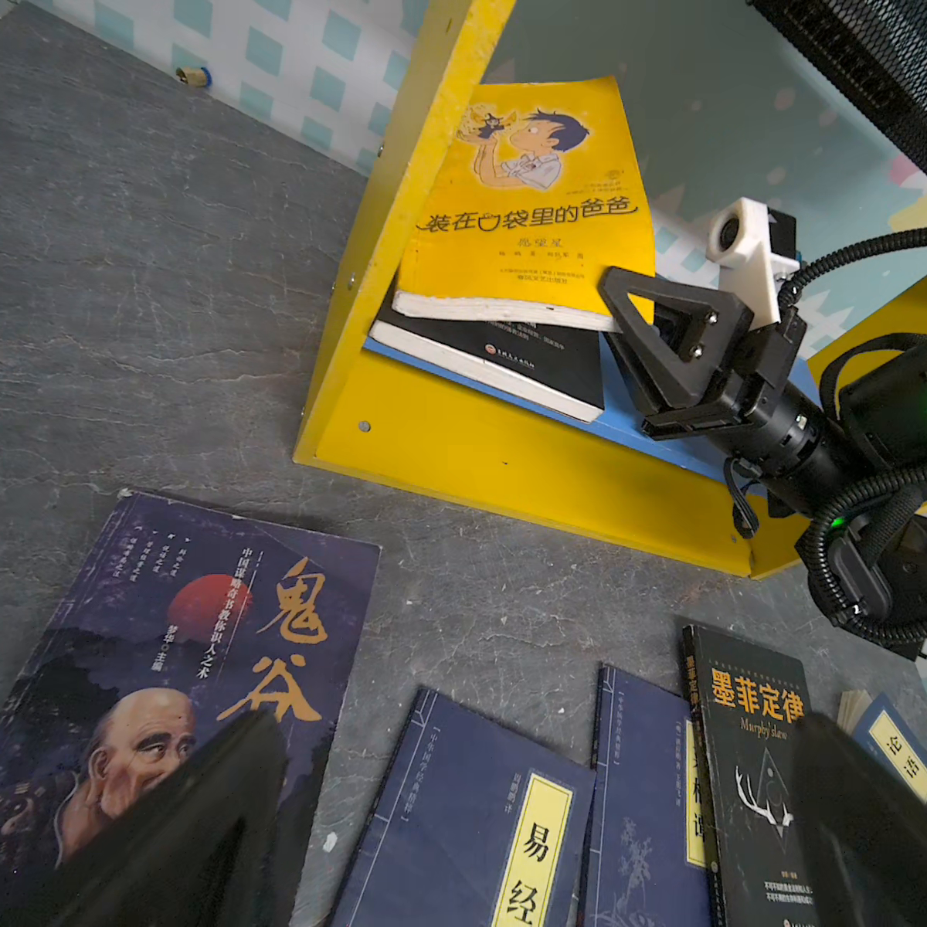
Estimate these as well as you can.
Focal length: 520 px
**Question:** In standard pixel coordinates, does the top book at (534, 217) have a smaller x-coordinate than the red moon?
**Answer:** No.

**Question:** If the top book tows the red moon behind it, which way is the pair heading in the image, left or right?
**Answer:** Right.

